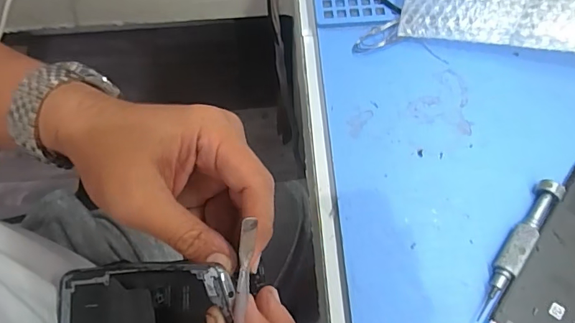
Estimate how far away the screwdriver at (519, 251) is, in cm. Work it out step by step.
Opposite edges: (554, 181), (476, 320)
Real size across the line of sight ≈ 10.8 cm
Size in the image = √((554 - 476)² + (320 - 181)²) = 159 px
Focal length ≈ 450 px
Distance from the camera = focal length · real size / size in the image = 450 · 10.8 / 159 = 30.6 cm
